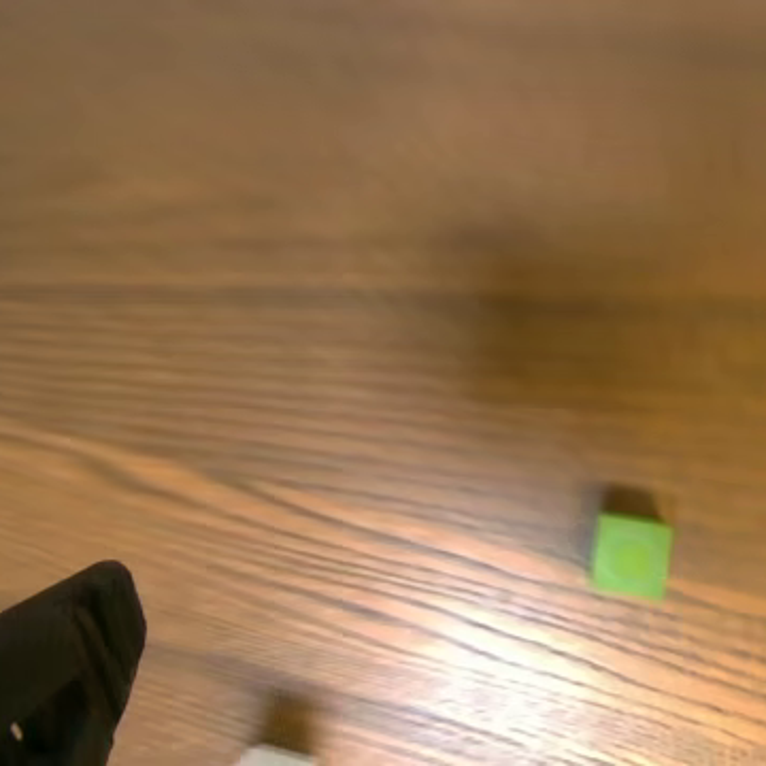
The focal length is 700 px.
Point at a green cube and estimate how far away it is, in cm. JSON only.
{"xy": [633, 552], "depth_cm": 26.0}
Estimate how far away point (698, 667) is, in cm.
27.2
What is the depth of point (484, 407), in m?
0.301
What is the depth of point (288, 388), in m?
0.312
